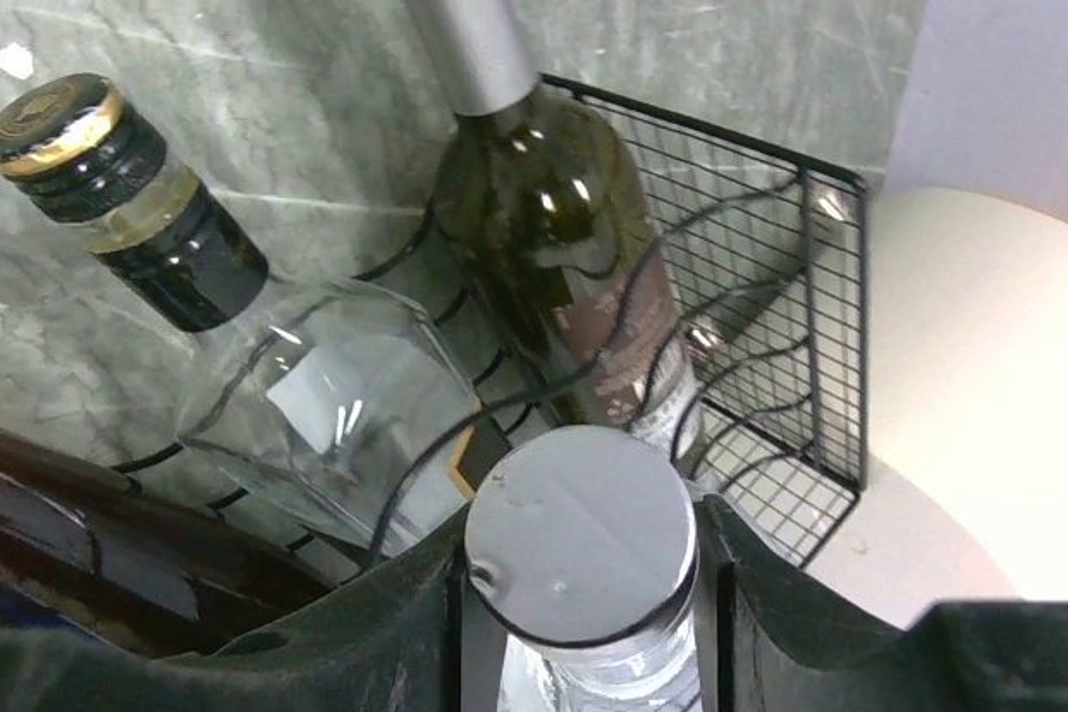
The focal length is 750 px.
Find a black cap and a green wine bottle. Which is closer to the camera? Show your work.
Black cap: at (74, 147), depth ≈ 14.4 cm
Green wine bottle: at (546, 227), depth ≈ 24.5 cm
Compare the depths: 14.4 < 24.5
Answer: black cap
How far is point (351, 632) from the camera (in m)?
0.075
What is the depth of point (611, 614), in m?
0.100
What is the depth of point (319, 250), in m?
0.265
